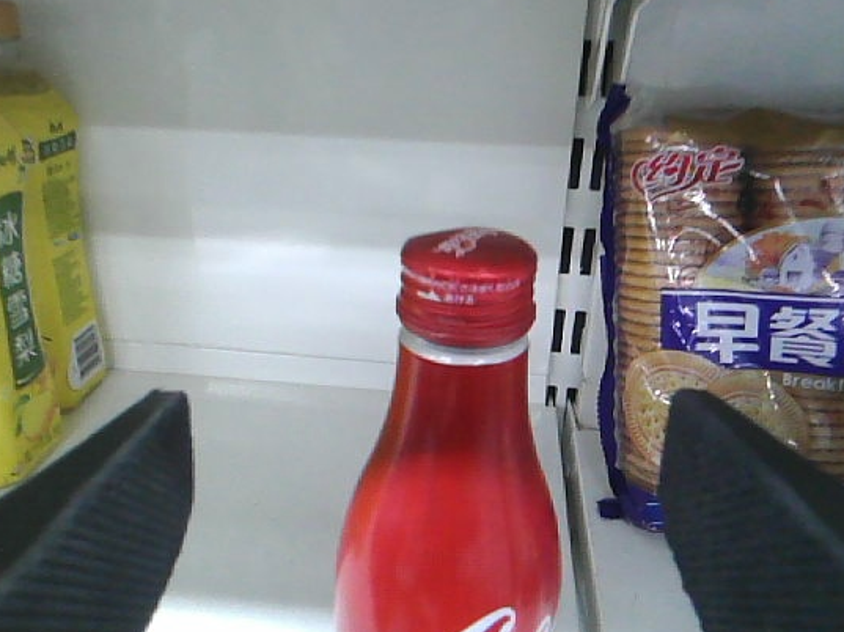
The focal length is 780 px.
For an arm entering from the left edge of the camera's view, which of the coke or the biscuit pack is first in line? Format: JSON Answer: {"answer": "the coke"}
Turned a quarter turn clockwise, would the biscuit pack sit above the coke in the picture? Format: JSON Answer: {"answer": "no"}
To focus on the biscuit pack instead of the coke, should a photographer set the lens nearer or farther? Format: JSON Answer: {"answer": "farther"}
